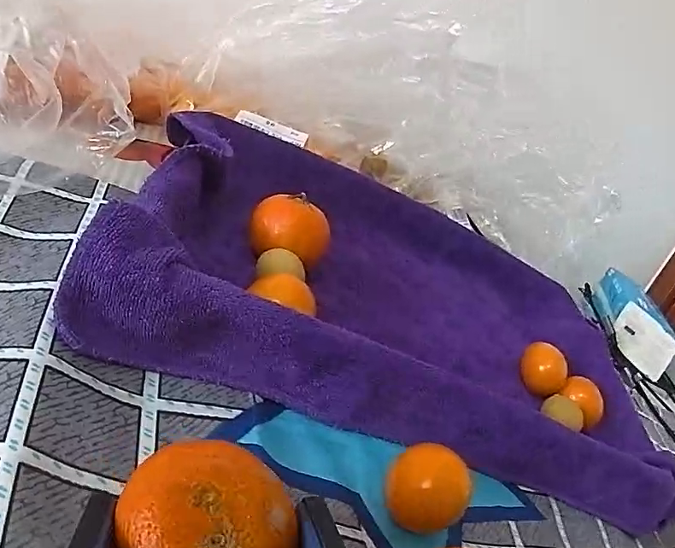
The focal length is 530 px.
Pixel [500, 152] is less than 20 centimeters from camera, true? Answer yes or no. No.
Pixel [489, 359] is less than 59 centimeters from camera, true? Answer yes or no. Yes.
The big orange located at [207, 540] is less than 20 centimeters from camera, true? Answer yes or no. Yes.
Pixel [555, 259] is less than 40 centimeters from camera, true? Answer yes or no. No.
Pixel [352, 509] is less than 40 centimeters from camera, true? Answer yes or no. Yes.
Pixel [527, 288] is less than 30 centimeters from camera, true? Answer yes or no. No.
